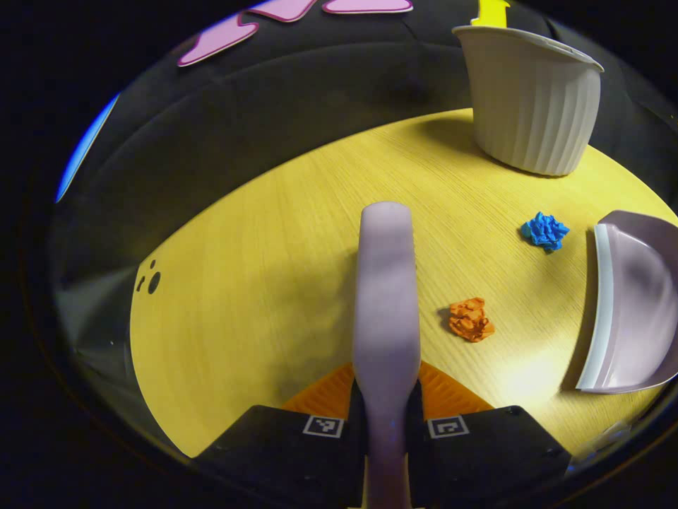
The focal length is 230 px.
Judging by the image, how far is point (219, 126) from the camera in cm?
24.9

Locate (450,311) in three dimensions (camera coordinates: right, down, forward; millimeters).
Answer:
(81, 48, 147)

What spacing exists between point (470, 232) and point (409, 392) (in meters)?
0.167

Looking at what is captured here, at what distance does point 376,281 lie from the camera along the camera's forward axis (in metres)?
0.127

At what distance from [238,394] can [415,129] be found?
491 mm

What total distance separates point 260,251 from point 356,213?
12.2 cm

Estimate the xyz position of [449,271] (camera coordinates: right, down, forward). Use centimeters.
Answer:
(9.2, 1.6, 17.3)

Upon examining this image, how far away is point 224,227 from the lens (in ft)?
1.034

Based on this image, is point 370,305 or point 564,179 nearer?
point 370,305

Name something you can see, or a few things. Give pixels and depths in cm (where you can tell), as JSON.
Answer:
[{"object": "orange paper wad", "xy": [470, 319], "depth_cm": 13.6}, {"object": "yellow worktop", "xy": [250, 283], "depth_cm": 23.6}, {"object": "garbage bin", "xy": [532, 98]}, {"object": "dustpan", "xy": [638, 304]}, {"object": "blue paper wad", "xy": [544, 230], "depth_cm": 14.6}, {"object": "small broom", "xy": [387, 296], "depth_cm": 12.1}]

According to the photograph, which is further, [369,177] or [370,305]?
[369,177]

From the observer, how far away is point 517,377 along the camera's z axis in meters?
0.103

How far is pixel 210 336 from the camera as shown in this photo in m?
0.215

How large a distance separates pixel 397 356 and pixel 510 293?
118mm

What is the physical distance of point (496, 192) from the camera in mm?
203

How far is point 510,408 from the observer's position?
5.2 cm

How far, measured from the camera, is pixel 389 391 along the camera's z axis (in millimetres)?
93

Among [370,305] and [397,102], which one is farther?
[397,102]
